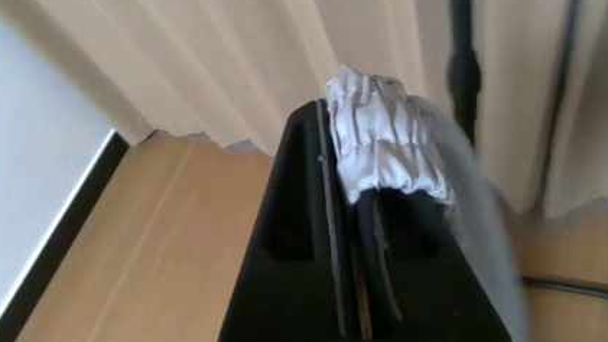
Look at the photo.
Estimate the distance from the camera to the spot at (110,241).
161 centimetres
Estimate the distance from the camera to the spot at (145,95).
150 centimetres
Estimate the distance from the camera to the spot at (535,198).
112 centimetres
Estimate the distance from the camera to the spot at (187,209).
155 centimetres
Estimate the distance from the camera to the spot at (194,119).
147 centimetres
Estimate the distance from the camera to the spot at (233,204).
150 centimetres
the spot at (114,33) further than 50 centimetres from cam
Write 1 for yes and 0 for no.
1
